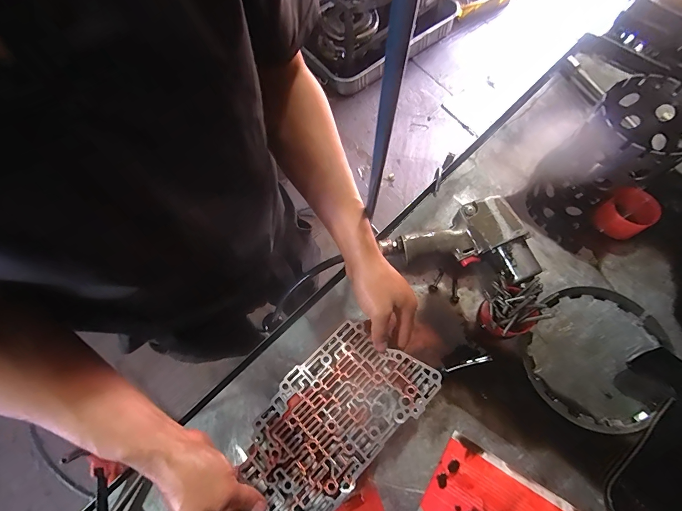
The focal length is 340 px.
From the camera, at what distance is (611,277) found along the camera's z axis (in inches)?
20.31

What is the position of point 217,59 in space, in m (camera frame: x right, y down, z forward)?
(-0.082, -0.131, 0.234)

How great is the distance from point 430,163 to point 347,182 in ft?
4.185

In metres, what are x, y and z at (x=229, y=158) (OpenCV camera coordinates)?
(-0.097, -0.083, 0.300)

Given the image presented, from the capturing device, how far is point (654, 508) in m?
0.394

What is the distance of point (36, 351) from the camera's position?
324mm

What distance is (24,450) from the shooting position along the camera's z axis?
3.863ft

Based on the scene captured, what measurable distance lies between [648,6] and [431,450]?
35.40 inches

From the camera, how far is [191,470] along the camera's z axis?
12.54 inches

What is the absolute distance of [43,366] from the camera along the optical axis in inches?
12.60

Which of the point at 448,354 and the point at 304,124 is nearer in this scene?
the point at 304,124

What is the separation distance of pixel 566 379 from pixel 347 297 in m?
0.328

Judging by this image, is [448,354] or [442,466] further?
[448,354]

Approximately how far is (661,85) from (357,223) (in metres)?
0.538

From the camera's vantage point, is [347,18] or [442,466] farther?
[347,18]

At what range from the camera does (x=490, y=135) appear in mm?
626

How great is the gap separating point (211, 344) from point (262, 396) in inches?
6.86

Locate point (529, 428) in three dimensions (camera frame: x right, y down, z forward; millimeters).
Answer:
(255, 233, 456)

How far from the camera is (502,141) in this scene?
0.618 m

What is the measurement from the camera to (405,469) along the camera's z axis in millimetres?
436

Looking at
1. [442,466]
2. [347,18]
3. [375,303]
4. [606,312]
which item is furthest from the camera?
[347,18]

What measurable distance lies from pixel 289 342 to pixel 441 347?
0.225 m

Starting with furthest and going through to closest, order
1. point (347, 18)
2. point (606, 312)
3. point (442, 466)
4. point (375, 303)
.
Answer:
1. point (347, 18)
2. point (606, 312)
3. point (442, 466)
4. point (375, 303)
